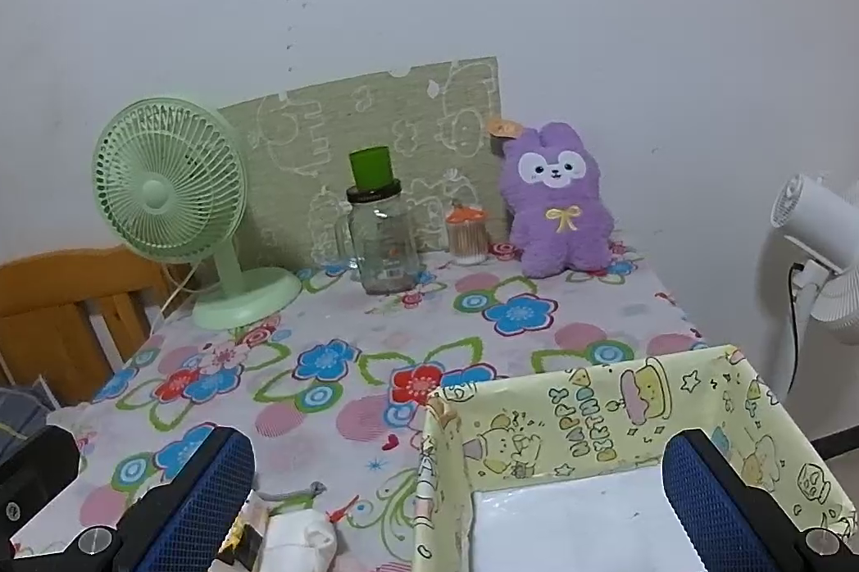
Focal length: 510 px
- To help a person at the camera spot the green desk fan, should I tell them it's right or left of the purple plush bunny?
- left
- Which direction, right or left, must x grow across the image so that the green lid gets a smaller x than the purple plush bunny?
- right
- To crop this photo so the green lid stays in but the green desk fan is cut off, which side should I trim from, left or right?
- left
